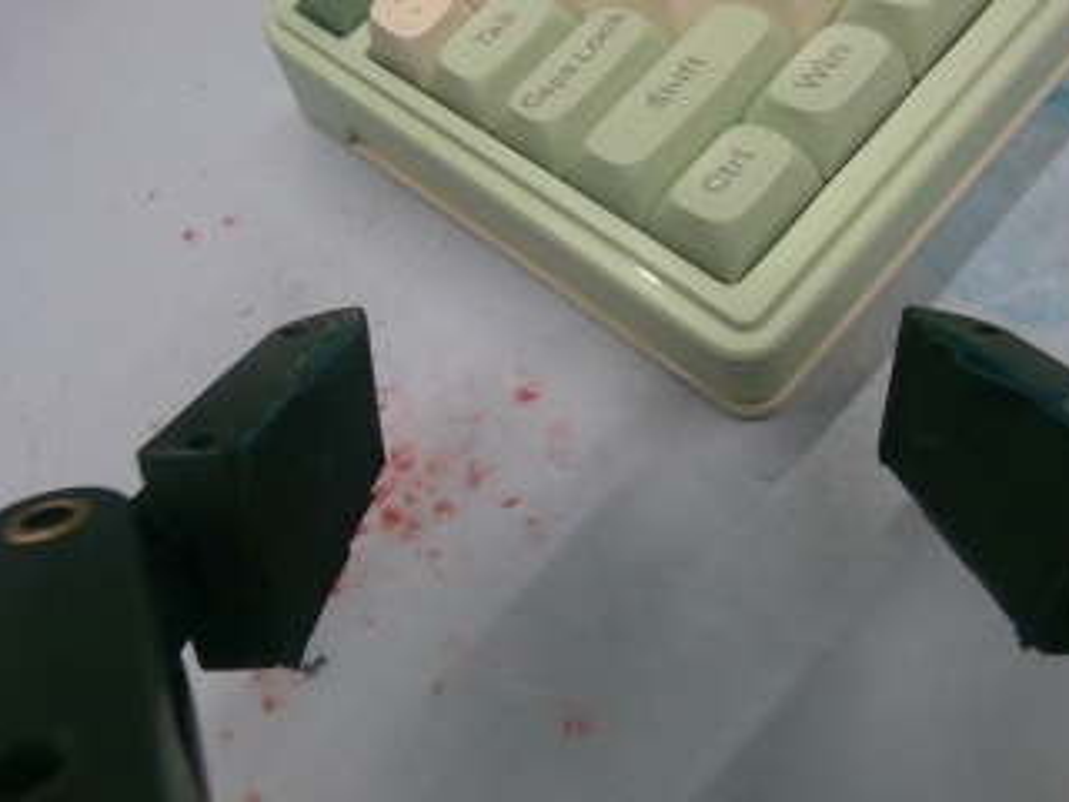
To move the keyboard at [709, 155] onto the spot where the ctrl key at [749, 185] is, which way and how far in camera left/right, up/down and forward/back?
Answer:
0.5 centimetres right, 0.6 centimetres down, 0.5 centimetres back
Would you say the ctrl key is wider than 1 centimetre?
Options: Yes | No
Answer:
Yes
